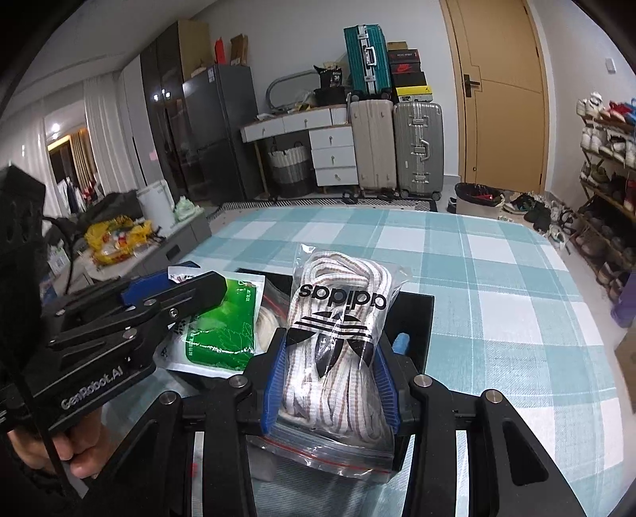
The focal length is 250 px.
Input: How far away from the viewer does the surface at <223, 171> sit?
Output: Approximately 205.4cm
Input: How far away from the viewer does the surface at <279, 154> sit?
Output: Approximately 179.8cm
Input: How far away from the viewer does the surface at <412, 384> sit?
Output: Approximately 7.6cm
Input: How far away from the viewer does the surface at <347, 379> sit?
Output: Approximately 9.6cm
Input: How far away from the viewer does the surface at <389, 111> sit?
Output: Approximately 137.8cm
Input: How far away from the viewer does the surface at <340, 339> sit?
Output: Approximately 10.5cm
